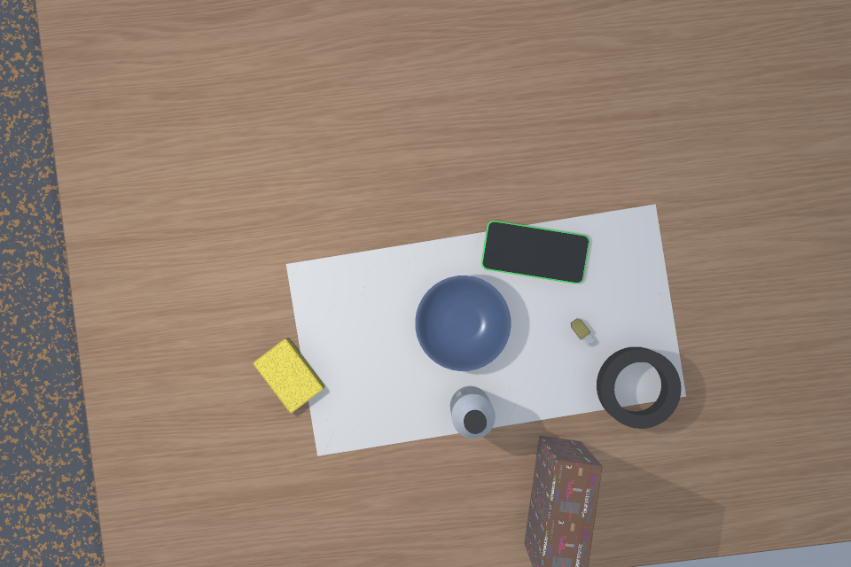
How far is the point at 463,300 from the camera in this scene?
5.551ft

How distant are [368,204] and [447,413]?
12.81 inches

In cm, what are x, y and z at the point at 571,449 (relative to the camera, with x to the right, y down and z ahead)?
(20.0, 22.8, 160.0)

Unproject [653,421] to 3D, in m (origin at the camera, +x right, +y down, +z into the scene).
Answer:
(0.323, 0.195, 1.651)

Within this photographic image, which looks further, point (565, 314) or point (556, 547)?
point (565, 314)

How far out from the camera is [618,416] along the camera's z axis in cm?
165.1

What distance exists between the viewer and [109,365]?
1699 mm

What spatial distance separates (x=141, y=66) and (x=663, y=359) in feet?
2.82

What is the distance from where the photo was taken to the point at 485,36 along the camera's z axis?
1691 millimetres

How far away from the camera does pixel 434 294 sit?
1671 millimetres

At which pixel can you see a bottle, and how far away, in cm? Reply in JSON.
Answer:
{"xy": [472, 412], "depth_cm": 152.0}

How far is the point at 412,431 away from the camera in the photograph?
1699 millimetres

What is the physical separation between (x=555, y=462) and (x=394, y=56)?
631mm

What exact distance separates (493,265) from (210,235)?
0.41 metres

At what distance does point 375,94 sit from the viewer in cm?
169.3

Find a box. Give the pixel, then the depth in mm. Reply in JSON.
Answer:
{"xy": [562, 504], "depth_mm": 1489}

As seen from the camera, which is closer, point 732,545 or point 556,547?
point 556,547

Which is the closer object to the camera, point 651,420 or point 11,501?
point 651,420

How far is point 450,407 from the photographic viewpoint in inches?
65.11
